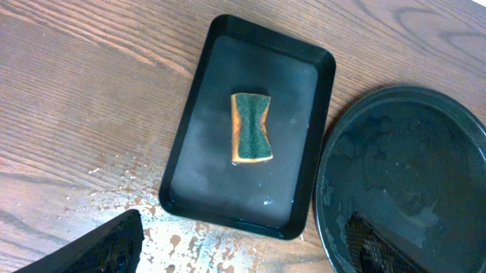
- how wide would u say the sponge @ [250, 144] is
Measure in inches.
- I'd put it at 1.7 in.
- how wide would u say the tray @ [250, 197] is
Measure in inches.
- I'd put it at 7.6 in.
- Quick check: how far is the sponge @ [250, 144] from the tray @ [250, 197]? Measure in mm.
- Somewhere around 77 mm.
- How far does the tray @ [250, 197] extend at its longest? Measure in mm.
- I'd put the tray @ [250, 197] at 275 mm.
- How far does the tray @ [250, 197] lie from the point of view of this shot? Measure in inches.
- Estimated at 13.5 in.
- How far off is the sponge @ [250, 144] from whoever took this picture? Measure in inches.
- Approximately 12.7 in.
